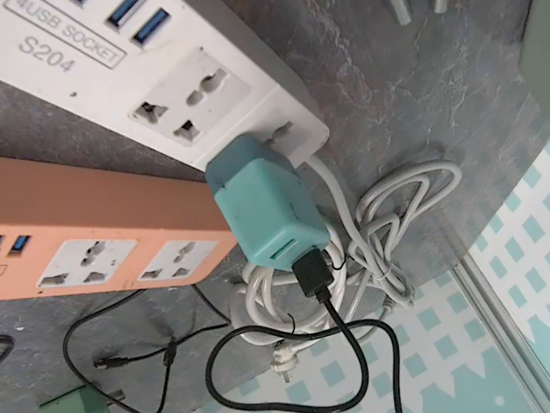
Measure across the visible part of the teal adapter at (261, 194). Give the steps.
Physical size: about 5.3 cm
Opposite edges: (232, 140), (297, 260)
Apparent size = sqrt((297 - 232)^2 + (260 - 140)^2) = 136 px
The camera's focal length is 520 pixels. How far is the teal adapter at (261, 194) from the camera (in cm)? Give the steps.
Distance = focal length * physical size / apparent size = 520 * 5.3 / 136 = 20.3 cm
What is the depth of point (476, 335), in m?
0.85
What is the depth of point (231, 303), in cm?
39.8
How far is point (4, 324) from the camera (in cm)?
28.9
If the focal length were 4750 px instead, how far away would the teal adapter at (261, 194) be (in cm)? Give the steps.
Distance = focal length * physical size / apparent size = 4750 * 5.3 / 136 = 185.1 cm
